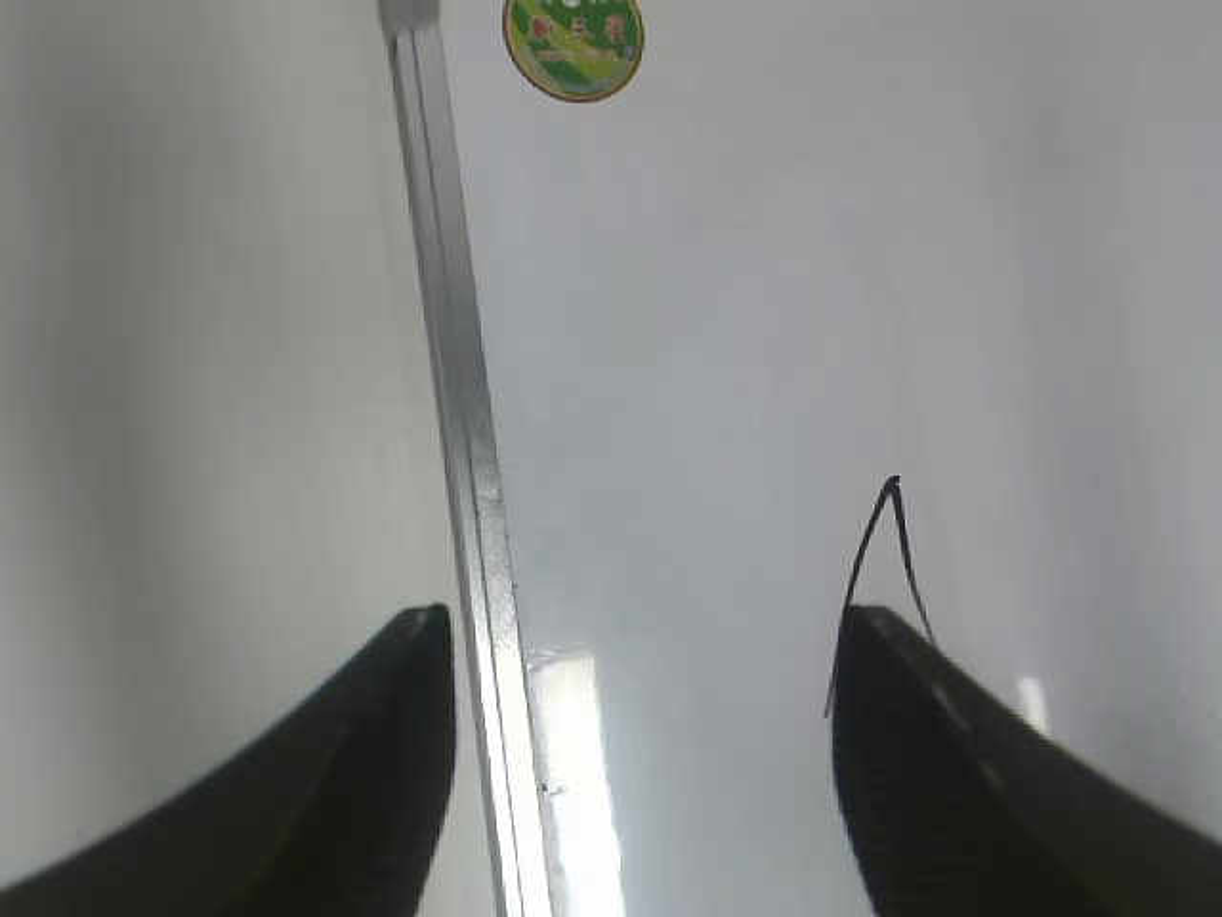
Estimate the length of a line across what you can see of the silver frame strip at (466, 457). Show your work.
True span ≈ 1.8 cm
Endpoints: (447, 460), (495, 454)
Apparent span = √((495 − 447)² + (460 − 454)²) = 48 px
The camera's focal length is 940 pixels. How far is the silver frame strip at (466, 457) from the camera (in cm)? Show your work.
Depth = focal length × true span ÷ apparent span = 940 × 1.8 ÷ 48 = 35.2 cm
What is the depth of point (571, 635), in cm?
35.9
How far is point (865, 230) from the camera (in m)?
0.399
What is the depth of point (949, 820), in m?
0.083
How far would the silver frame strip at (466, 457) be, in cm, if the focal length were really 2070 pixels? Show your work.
Depth = focal length × true span ÷ apparent span = 2070 × 1.8 ÷ 48 = 77.6 cm
